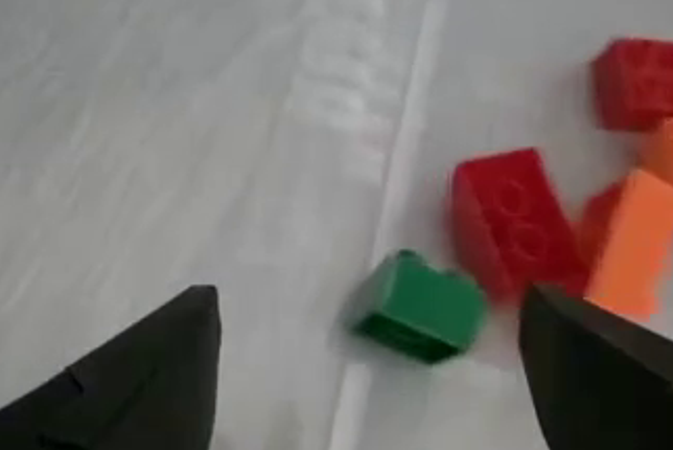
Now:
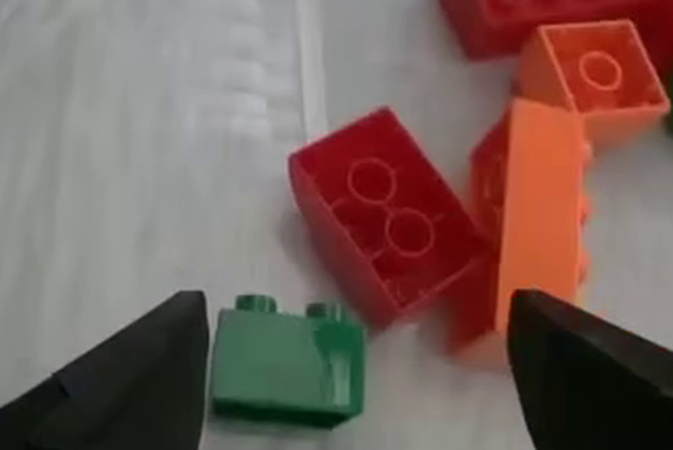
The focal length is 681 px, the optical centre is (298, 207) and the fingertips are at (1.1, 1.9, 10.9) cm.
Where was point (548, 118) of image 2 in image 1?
[658, 189]
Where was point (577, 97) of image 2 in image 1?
out of view
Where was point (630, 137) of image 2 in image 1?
out of view
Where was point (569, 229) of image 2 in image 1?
[651, 275]
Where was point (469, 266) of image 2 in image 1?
[568, 279]
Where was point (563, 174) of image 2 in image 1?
[658, 234]
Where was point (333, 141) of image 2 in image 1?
[490, 161]
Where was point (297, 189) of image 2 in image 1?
[455, 187]
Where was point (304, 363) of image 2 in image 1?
[439, 307]
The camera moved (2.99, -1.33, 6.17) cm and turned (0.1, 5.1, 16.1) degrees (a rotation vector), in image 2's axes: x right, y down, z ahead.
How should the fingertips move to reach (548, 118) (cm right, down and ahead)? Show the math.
In image 1: (658, 189)
Lens distortion: small, but there's too little parallax to triangulate reliably
Depth: about 17.8 cm
Right of the camera = (x - centre x) * depth / focal length = (548 - 298) * 17.8 / 681 = 6.5 cm
Down from the camera = (y - centre y) * depth / focal length = (118 - 207) * 17.8 / 681 = -2.3 cm
From the fingertips = (right, down, depth) - fingertips = (6.5, -2.3, 17.8) - (1.1, 1.9, 10.9) = (5.4, -4.2, 6.9) cm
Between the fingers? no
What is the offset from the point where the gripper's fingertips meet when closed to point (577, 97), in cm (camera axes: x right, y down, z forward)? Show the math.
In image 1: out of view, so can't triangulate
Depth: about 20.1 cm
Right of the camera = (x - centre x) * depth / focal length = (577 - 298) * 20.1 / 681 = 8.2 cm
Down from the camera = (y - centre y) * depth / focal length = (97 - 207) * 20.1 / 681 = -3.2 cm
From the fingertips = (right, down, depth) - fingertips = (8.2, -3.2, 20.1) - (1.1, 1.9, 10.9) = (7.1, -5.1, 9.2) cm
Between the fingers? no
